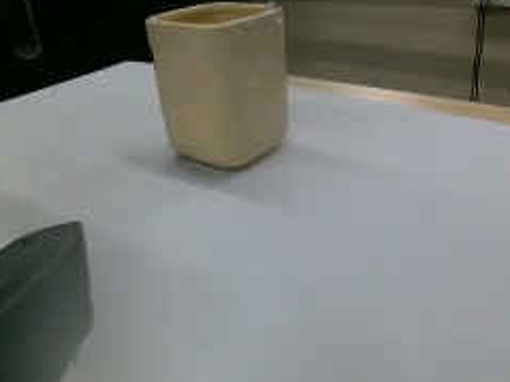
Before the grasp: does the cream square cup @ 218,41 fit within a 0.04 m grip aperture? No
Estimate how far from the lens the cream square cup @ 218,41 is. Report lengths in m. 0.302 m
